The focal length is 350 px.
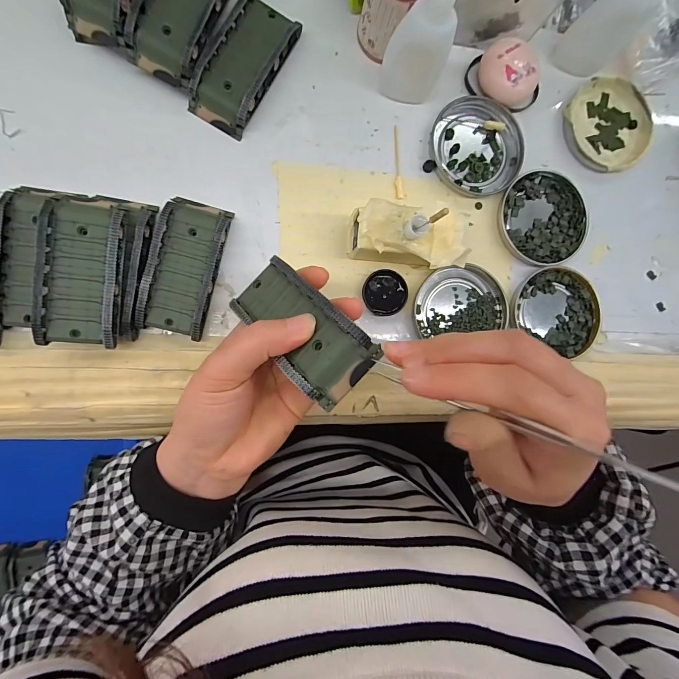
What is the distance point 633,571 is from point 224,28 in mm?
490

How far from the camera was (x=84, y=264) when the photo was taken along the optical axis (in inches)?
8.88

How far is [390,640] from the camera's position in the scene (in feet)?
0.556

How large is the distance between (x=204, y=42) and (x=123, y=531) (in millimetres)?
323

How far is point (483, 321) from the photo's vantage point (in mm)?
286

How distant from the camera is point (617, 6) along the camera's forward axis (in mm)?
261

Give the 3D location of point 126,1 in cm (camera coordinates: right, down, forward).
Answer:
(-13.7, -21.7, 22.3)

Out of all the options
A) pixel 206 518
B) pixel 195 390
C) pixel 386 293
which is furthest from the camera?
pixel 386 293

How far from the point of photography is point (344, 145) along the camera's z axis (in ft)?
0.909

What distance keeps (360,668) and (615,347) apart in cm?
31.9

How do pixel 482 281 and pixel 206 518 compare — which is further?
pixel 482 281

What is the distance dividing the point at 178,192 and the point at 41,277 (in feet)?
0.349

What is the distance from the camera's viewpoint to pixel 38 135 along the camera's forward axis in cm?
24.7

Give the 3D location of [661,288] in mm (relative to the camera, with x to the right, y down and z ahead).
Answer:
(296, -47, 320)

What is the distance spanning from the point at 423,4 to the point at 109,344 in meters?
0.295

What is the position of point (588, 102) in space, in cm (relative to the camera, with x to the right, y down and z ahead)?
(22.2, -21.1, 31.1)

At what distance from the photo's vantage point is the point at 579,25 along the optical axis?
283mm

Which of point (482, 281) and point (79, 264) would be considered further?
point (482, 281)

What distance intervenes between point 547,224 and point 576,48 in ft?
0.482

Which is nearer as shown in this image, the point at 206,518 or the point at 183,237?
the point at 206,518

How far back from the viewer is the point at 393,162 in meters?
0.282

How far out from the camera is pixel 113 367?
0.797ft

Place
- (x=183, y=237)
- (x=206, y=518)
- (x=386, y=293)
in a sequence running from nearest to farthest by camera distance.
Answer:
(x=206, y=518)
(x=183, y=237)
(x=386, y=293)
